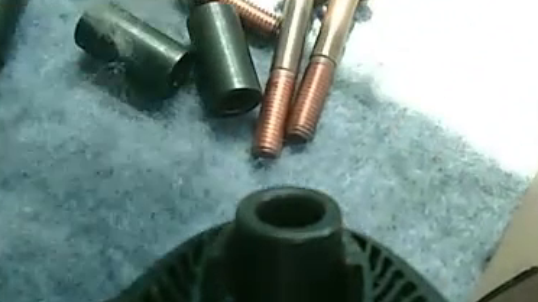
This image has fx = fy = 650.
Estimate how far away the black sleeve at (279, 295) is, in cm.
11.5
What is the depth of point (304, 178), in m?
0.205
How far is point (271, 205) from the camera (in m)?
0.120
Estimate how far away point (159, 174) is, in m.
0.197
